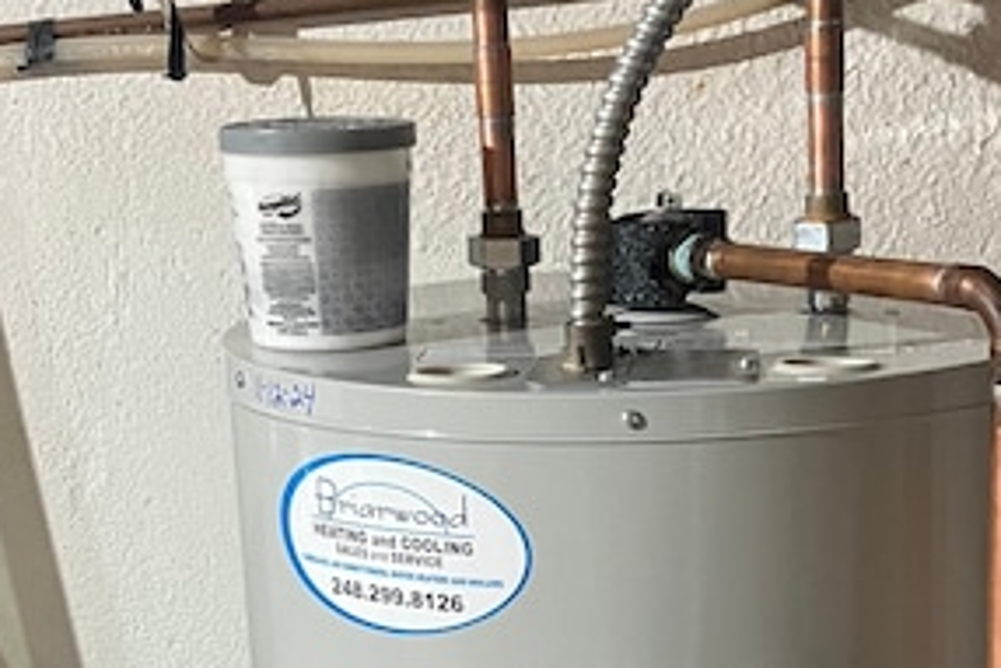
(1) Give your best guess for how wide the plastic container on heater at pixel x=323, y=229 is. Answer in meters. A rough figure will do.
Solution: 0.11 meters
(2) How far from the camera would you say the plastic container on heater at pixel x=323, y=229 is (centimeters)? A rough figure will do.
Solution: 203 centimeters
